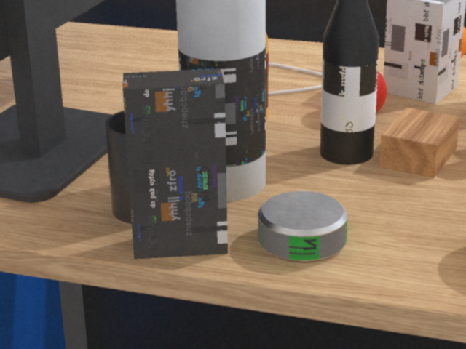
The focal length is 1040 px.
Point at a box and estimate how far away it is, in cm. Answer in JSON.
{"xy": [176, 162], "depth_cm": 93.3}
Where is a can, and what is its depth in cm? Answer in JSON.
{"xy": [302, 226], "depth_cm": 95.6}
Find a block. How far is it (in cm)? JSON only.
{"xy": [419, 142], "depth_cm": 110.6}
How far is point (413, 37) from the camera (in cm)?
127.8
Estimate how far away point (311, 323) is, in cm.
190.1
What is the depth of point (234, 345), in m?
1.97
